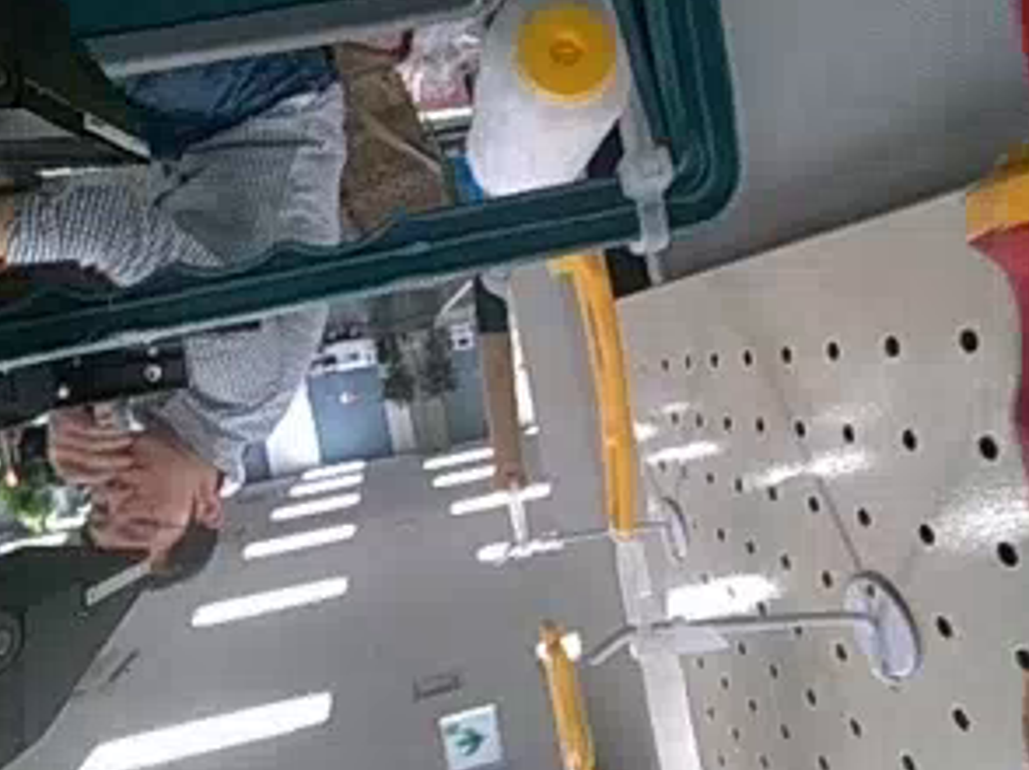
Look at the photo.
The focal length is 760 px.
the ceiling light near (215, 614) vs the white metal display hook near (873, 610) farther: the ceiling light
